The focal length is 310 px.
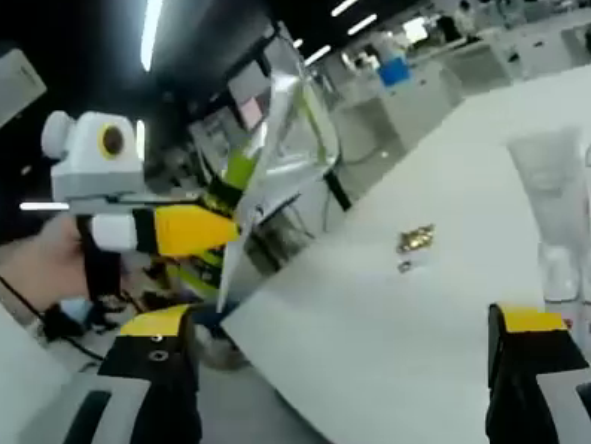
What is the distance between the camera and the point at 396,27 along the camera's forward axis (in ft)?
14.155

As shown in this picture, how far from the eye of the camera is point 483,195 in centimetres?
48.0

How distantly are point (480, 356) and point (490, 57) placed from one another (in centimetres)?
196.5

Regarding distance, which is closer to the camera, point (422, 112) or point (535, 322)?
point (535, 322)

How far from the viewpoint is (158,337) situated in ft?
0.298

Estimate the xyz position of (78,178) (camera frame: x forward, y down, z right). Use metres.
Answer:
(0.192, -0.024, -0.163)

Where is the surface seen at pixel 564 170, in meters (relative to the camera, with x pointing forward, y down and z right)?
(0.159, -0.028, 0.187)

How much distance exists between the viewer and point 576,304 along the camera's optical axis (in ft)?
0.508

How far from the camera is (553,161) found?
16.4 centimetres

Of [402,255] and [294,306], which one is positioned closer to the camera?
[402,255]

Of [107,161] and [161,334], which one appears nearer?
[161,334]

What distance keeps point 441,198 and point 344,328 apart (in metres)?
0.321

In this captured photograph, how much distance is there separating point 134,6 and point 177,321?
9.927 ft

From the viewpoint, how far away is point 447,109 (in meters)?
2.389

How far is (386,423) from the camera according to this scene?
260 millimetres

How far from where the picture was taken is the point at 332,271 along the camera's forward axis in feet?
1.927

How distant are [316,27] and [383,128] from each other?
2498 millimetres

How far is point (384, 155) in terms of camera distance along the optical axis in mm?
3575

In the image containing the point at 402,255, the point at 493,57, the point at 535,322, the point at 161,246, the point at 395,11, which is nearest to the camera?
the point at 535,322

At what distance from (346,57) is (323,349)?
5.262 metres

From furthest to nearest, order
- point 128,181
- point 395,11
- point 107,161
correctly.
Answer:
point 395,11 → point 128,181 → point 107,161

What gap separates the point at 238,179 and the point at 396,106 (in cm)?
306.7

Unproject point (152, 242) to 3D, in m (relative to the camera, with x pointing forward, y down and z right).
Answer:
(0.174, 0.014, -0.085)
